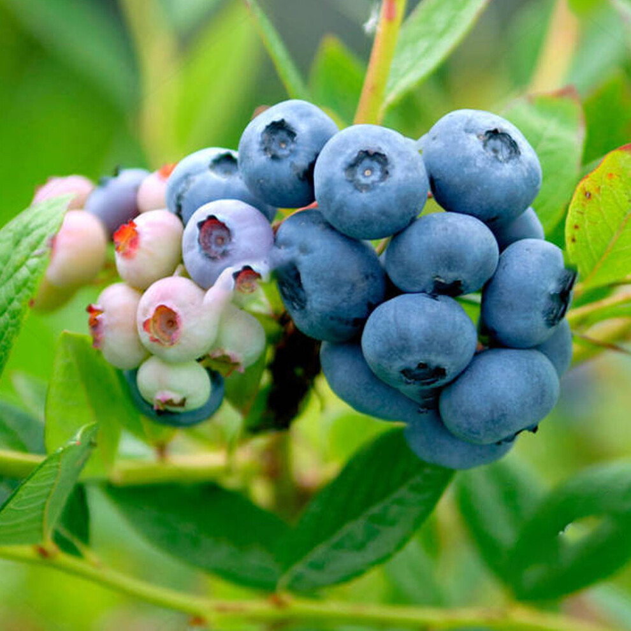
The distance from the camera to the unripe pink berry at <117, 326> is 0.178 m.
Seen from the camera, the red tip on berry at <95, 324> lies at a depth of 0.178 m.
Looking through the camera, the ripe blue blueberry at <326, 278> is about 0.165 m away.
